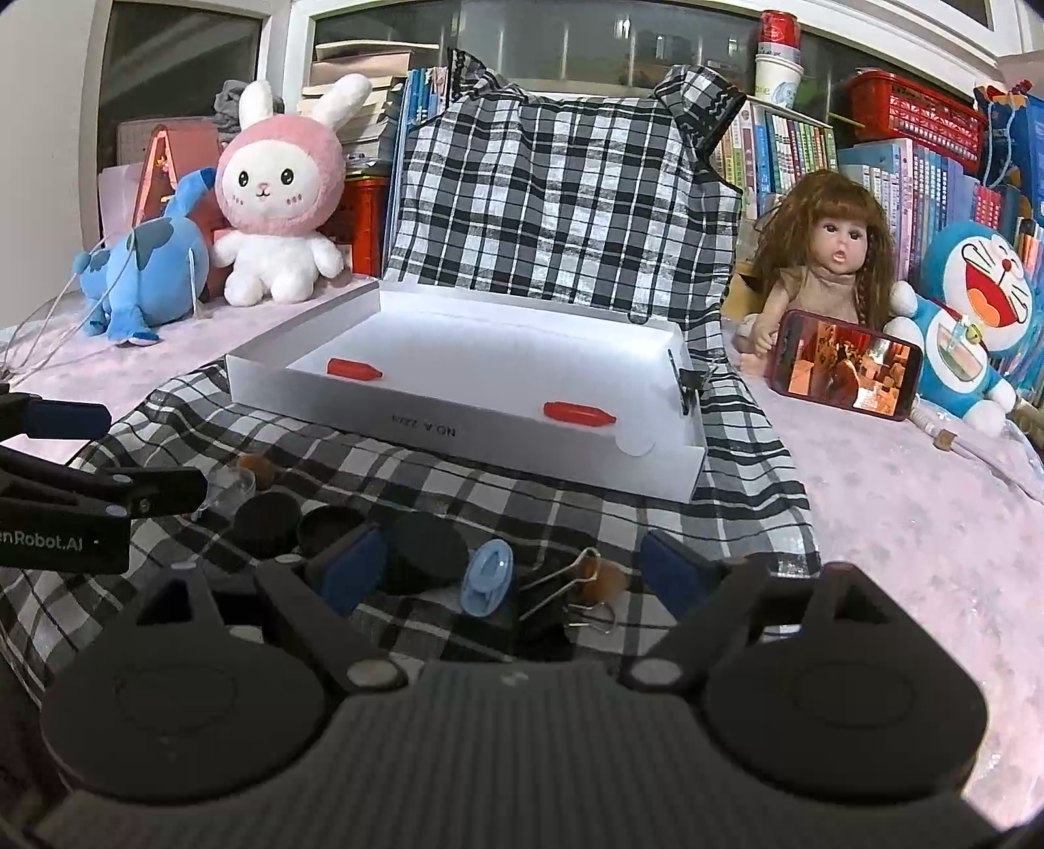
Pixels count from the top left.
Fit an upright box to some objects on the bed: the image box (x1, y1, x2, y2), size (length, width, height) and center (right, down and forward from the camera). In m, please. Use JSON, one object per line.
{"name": "black round object", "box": [382, 512, 470, 595], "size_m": [0.032, 0.031, 0.016], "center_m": [-0.038, 0.054, 0.190]}

